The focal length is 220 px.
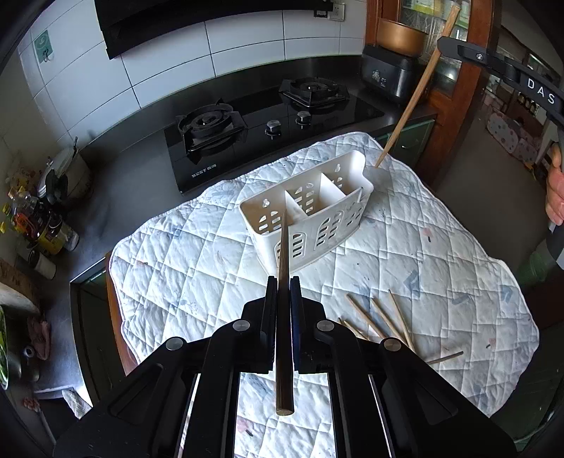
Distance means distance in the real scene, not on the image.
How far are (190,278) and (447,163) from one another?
1310mm

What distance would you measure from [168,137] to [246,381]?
76.3 cm

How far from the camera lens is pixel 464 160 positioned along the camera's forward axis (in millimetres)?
1001

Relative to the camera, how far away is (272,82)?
2.677 feet

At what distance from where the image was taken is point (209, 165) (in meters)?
0.55

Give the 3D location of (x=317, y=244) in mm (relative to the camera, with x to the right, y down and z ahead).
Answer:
(48, 24, 319)

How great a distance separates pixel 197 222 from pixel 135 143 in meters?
0.60

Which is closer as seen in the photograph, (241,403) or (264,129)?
(241,403)

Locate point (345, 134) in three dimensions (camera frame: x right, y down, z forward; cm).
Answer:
(17.4, -26.8, 56.5)

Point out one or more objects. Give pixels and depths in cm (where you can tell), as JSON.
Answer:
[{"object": "black cooker", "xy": [387, 73], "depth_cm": 64.0}, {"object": "black gas stove", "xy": [261, 130], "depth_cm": 62.4}, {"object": "white quilted cloth", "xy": [197, 267], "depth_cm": 36.7}, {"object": "pot", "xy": [52, 197]}, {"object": "white three-compartment utensil holder", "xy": [310, 218], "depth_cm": 24.2}, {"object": "dark chopstick", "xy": [285, 338]}]

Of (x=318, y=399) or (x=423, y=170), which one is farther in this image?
(x=423, y=170)

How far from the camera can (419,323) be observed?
287 mm

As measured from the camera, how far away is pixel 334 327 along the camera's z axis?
72 millimetres

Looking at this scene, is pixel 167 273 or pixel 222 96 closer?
pixel 167 273

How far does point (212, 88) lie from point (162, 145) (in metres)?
0.31

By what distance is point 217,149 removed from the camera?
0.58 m

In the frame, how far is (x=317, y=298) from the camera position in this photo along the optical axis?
329 mm

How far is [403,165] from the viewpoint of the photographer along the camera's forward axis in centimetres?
47.0
